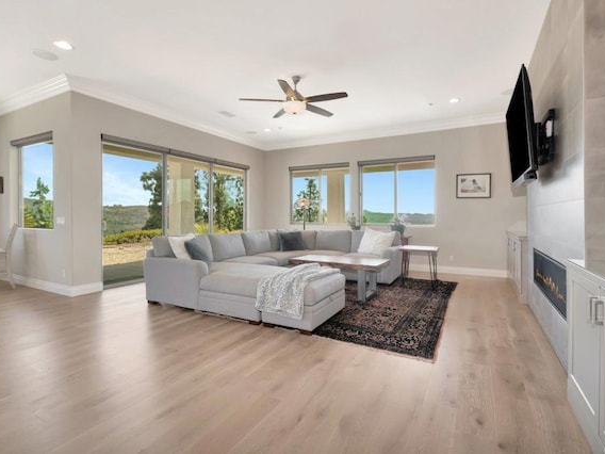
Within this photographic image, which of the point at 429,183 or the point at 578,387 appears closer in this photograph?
the point at 578,387

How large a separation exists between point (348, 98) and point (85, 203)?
4232mm

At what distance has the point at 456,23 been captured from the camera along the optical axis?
124 inches

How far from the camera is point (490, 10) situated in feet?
9.68

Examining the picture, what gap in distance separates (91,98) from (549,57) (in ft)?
18.0

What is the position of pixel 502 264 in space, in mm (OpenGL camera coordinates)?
(3620, -685, -5956)

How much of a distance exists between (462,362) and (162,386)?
2.14 m

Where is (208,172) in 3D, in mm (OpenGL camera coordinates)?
(-1998, 1161, -6778)

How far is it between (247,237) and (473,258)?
4.23m

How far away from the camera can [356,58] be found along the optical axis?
3.81 meters

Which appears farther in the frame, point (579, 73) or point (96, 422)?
point (579, 73)

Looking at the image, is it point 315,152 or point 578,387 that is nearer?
point 578,387

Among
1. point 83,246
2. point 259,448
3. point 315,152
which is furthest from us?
point 315,152

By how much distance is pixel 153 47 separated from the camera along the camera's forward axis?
3514mm

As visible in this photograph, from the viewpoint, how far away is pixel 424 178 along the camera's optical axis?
22.0 feet

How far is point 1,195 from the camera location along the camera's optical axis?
5.48 meters

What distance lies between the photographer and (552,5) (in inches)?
111

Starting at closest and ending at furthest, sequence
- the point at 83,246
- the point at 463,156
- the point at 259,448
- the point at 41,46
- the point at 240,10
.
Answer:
the point at 259,448
the point at 240,10
the point at 41,46
the point at 83,246
the point at 463,156

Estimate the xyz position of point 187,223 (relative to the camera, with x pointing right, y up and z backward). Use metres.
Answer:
(-2.25, 0.07, -6.27)

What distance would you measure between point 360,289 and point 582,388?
2.39m

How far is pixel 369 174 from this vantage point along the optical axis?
722 centimetres

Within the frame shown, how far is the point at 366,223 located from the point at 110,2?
5.74 meters

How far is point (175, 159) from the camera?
5.94 metres
